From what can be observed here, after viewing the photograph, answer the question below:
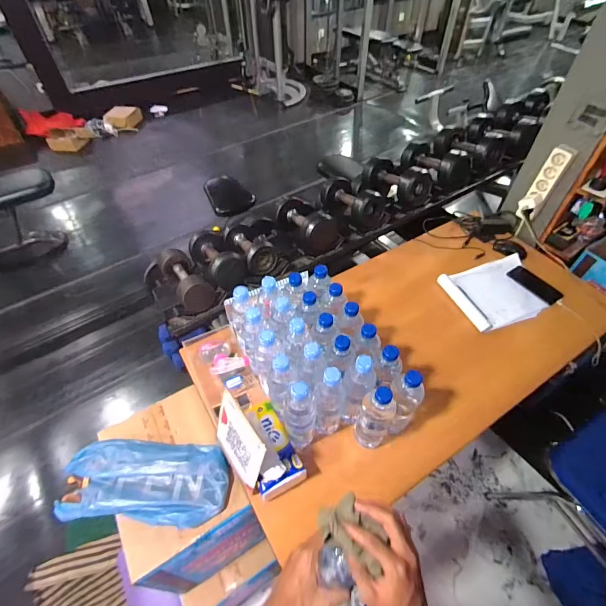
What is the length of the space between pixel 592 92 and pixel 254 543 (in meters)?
1.636

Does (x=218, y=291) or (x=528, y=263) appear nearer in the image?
(x=218, y=291)

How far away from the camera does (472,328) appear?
1023 millimetres

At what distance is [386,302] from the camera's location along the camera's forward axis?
1.101 meters

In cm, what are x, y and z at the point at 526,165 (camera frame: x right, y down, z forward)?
(80.1, -49.4, 125.2)

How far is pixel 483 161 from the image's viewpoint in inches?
57.96

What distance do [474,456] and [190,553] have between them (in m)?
1.360

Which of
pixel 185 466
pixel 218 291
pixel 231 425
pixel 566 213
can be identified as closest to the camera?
pixel 231 425

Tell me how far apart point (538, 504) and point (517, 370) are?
41.09 inches

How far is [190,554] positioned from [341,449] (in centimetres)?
40.0

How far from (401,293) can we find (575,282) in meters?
0.680

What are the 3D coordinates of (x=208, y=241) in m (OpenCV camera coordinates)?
(-0.313, -0.204, 1.150)

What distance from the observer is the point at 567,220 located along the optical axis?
4.233 feet

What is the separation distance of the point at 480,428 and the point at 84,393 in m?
1.966

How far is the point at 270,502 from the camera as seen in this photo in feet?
2.423

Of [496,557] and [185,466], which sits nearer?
[185,466]

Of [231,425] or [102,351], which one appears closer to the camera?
[231,425]

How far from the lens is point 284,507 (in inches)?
29.05

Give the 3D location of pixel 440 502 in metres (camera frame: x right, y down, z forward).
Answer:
(0.586, 0.848, 1.485)

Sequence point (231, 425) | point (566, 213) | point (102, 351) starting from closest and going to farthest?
point (231, 425), point (566, 213), point (102, 351)

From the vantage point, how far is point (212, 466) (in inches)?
31.69

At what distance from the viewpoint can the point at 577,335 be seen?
1.004m

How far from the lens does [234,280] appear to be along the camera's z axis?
3.383 ft
